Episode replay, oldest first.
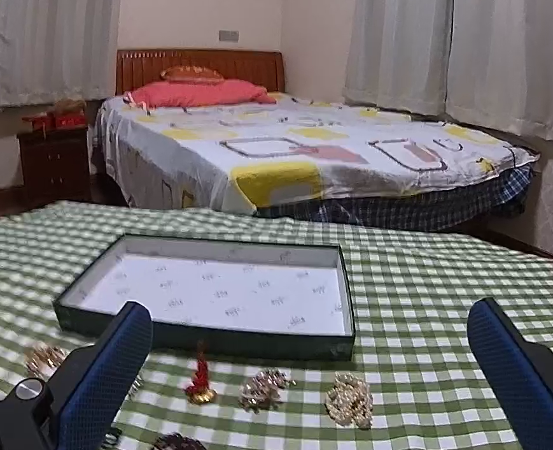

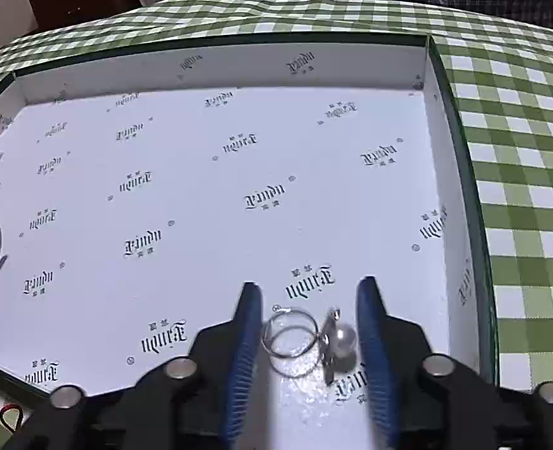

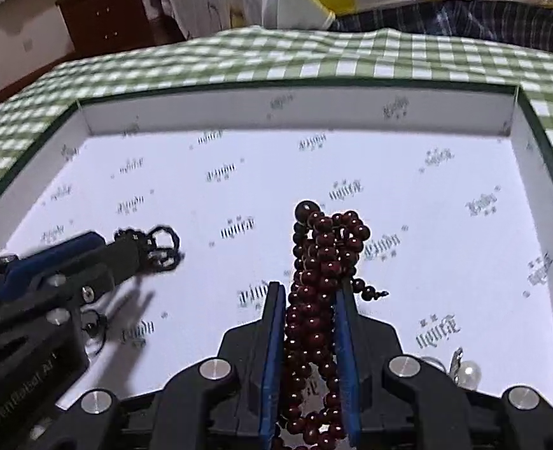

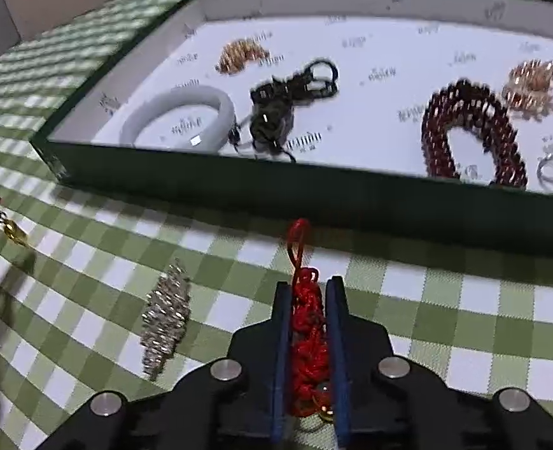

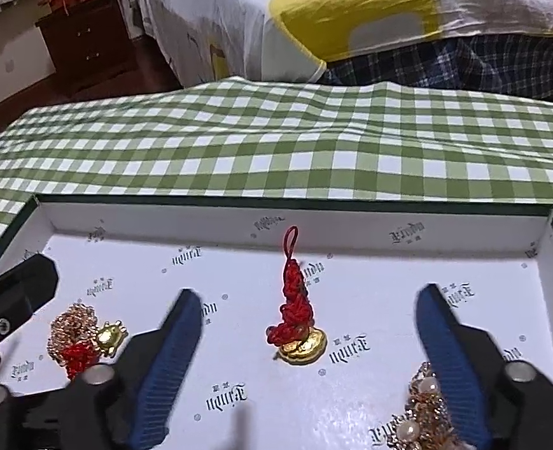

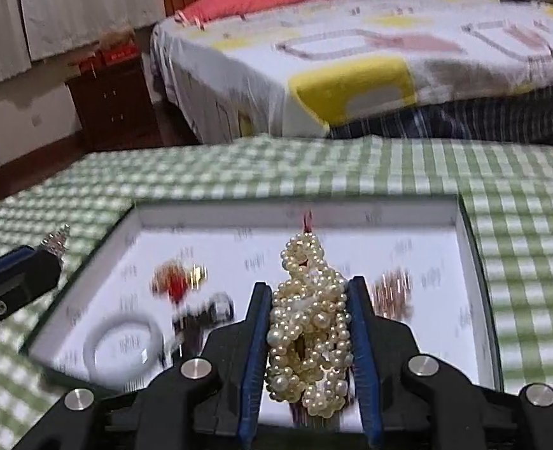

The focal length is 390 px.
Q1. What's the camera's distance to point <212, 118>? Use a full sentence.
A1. From the lens, point <212, 118> is about 1088 mm away.

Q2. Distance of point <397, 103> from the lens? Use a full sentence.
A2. In camera coordinates, point <397, 103> has a depth of 603 mm.

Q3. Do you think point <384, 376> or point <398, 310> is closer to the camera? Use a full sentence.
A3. Looking at point <384, 376> and point <398, 310>, what sits nearer the lens is point <384, 376>.

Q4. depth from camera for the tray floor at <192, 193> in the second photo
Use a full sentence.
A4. Measured from the camera, the tray floor at <192, 193> in the second photo is 186 mm away.

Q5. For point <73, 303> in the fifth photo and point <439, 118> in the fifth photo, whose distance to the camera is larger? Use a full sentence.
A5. Checking point <73, 303> in the fifth photo against point <439, 118> in the fifth photo, the farther from the camera turns out to be point <439, 118> in the fifth photo.

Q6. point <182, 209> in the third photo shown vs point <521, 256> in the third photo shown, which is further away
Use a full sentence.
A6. Measured from the camera, the farther of point <182, 209> in the third photo shown and point <521, 256> in the third photo shown is point <182, 209> in the third photo shown.

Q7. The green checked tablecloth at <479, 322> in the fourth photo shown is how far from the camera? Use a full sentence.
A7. Relative to the camera, the green checked tablecloth at <479, 322> in the fourth photo shown sits at a depth of 119 mm.

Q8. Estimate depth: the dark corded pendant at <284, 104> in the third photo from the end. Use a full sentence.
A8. The image puts the dark corded pendant at <284, 104> in the third photo from the end at a depth of 195 mm.

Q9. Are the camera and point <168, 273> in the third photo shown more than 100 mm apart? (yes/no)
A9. Yes.

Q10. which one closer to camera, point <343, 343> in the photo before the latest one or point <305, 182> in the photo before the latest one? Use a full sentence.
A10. Measured from the camera, the closer of point <343, 343> in the photo before the latest one and point <305, 182> in the photo before the latest one is point <343, 343> in the photo before the latest one.

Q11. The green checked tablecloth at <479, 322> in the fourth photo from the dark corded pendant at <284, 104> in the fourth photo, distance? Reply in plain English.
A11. Straight-line distance, the green checked tablecloth at <479, 322> in the fourth photo to the dark corded pendant at <284, 104> in the fourth photo: 139 mm.

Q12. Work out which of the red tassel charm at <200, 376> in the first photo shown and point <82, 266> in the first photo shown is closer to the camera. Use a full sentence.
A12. Of the red tassel charm at <200, 376> in the first photo shown and point <82, 266> in the first photo shown, the shallower in depth is the red tassel charm at <200, 376> in the first photo shown.

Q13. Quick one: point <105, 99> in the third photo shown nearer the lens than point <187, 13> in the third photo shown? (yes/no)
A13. Yes.

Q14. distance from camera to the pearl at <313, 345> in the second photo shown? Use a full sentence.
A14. The distance between the camera and the pearl at <313, 345> in the second photo shown comes out to 132 mm.

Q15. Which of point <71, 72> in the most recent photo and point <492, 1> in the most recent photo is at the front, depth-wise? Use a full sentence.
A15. In the comparison between point <71, 72> in the most recent photo and point <492, 1> in the most recent photo, the closer to the camera is point <492, 1> in the most recent photo.

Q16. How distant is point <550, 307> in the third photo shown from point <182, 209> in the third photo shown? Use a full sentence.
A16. The distance from point <182, 209> in the third photo shown to point <550, 307> in the third photo shown is 194 mm.

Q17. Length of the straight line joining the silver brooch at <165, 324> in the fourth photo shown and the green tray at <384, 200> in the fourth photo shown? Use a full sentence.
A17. The 3D distance between the silver brooch at <165, 324> in the fourth photo shown and the green tray at <384, 200> in the fourth photo shown comes to 90 mm.

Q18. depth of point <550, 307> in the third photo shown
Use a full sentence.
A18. Looking through the camera, point <550, 307> in the third photo shown is about 134 mm away.

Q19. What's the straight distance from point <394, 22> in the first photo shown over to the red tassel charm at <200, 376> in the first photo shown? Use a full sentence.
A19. The 3D distance between point <394, 22> in the first photo shown and the red tassel charm at <200, 376> in the first photo shown comes to 2145 mm.

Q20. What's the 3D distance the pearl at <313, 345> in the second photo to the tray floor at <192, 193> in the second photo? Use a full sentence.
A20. The pearl at <313, 345> in the second photo and the tray floor at <192, 193> in the second photo sit about 95 mm from each other.

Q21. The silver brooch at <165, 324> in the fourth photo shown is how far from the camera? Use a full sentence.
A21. Along the camera's viewing axis, the silver brooch at <165, 324> in the fourth photo shown is 138 mm out.

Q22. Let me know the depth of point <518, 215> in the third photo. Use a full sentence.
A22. The distance from the camera to point <518, 215> in the third photo is 169 mm.

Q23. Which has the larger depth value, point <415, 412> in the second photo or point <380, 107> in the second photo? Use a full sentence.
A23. Comparing point <415, 412> in the second photo with point <380, 107> in the second photo, the object at greater depth is point <380, 107> in the second photo.

